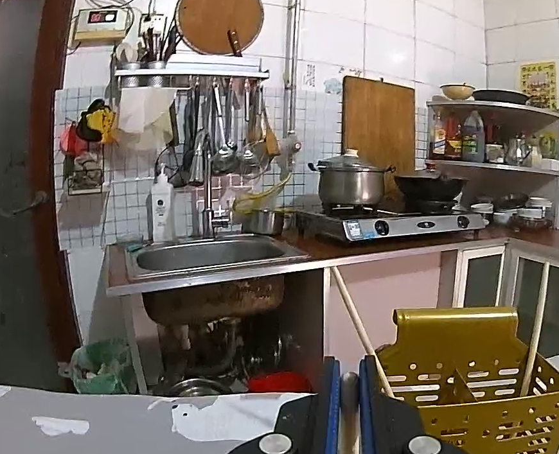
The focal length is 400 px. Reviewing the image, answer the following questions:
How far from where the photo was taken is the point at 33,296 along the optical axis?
1323 mm

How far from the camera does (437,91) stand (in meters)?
1.96

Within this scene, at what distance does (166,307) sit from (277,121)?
2.954 ft

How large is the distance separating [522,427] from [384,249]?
104.2 cm

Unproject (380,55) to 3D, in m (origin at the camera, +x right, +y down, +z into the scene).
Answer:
(0.458, -0.853, 1.779)

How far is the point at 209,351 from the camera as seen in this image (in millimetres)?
1392

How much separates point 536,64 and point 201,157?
188.2 centimetres

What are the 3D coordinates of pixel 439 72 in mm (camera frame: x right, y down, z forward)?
(842, -876, 1950)

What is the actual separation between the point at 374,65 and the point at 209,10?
32.52 inches

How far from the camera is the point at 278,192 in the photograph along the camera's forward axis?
1626mm

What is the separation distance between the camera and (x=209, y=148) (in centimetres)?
141.7

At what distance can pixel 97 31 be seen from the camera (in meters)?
1.24

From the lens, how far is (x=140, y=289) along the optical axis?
3.001 ft

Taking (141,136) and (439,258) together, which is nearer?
(141,136)

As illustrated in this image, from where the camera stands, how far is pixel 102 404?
0.42 m

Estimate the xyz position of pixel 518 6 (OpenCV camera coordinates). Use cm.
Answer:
(134.2, -139.9, 180.7)

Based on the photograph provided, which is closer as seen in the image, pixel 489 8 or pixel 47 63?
pixel 47 63

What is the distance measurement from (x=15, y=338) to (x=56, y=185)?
0.63m

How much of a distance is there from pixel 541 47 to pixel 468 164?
891 millimetres

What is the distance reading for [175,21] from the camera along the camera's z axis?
1369mm

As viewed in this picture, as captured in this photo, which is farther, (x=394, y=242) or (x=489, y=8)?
(x=489, y=8)

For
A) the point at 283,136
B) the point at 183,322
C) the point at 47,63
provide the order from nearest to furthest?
1. the point at 183,322
2. the point at 47,63
3. the point at 283,136

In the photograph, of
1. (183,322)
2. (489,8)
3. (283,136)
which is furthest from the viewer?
(489,8)
